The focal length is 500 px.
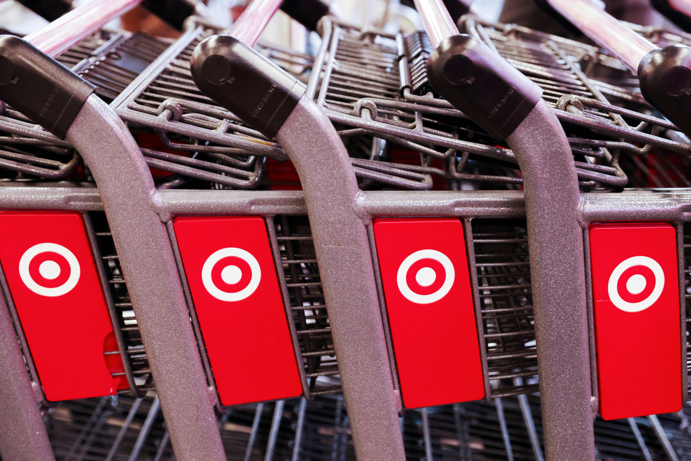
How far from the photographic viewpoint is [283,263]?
88 cm

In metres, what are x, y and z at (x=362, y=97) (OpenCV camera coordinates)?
(0.04, -0.29, 1.08)

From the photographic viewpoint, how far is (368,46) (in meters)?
1.58

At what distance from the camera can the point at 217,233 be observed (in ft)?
2.80

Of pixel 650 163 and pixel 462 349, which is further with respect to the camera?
pixel 650 163

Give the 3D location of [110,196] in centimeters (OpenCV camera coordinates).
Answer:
(-38, -6, 81)

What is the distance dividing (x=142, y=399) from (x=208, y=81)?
1223 millimetres

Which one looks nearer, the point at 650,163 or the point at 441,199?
the point at 441,199

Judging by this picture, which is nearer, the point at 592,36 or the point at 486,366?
the point at 486,366

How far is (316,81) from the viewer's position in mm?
1082

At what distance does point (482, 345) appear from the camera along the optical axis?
90cm

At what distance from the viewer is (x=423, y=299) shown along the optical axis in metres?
0.88

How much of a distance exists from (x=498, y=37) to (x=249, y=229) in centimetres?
114

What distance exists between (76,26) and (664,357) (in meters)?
1.37

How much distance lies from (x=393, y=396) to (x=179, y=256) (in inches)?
17.9

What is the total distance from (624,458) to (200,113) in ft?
4.57

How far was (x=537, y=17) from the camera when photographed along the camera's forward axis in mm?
2105

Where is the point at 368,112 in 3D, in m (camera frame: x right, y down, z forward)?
(0.04, -0.21, 0.91)

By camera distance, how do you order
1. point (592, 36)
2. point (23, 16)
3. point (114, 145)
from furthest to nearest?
point (23, 16), point (592, 36), point (114, 145)

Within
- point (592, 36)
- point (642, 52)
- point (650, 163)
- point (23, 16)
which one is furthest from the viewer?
point (23, 16)

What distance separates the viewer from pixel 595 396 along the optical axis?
90cm

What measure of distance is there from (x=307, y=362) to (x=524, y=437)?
0.79 metres

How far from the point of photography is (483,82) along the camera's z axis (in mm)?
686
